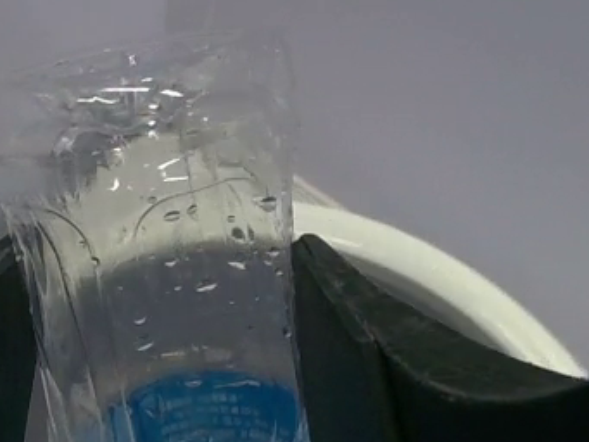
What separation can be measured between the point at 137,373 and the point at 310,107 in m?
0.408

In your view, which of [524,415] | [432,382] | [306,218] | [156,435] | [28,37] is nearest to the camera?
[524,415]

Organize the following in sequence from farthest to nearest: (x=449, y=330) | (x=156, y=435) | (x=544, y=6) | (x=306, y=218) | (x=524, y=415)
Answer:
(x=544, y=6), (x=306, y=218), (x=156, y=435), (x=449, y=330), (x=524, y=415)

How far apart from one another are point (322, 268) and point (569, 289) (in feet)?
1.463

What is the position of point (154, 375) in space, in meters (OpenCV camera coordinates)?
(-0.032, 0.035, 0.155)

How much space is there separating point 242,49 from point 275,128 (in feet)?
0.223

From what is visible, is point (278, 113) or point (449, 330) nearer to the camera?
point (449, 330)

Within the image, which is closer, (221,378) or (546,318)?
(221,378)

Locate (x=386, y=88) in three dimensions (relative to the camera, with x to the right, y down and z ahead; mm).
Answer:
(63, -93, 481)

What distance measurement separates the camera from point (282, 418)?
0.156 meters

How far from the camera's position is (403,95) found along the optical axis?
0.478 metres

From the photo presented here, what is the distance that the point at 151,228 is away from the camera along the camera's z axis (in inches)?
6.36

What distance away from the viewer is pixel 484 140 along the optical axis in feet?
1.535

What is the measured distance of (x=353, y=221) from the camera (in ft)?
0.898

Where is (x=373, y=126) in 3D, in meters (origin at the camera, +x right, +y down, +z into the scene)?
(0.058, -0.071, 0.515)

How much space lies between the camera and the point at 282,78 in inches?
20.21

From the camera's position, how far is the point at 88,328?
152 millimetres

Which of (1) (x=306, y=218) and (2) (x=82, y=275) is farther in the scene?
(1) (x=306, y=218)

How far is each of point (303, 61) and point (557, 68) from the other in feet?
0.590

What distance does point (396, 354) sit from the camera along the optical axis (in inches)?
3.34

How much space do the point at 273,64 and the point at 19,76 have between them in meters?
0.187

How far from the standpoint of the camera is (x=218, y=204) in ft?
0.555

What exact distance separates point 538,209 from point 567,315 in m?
0.104
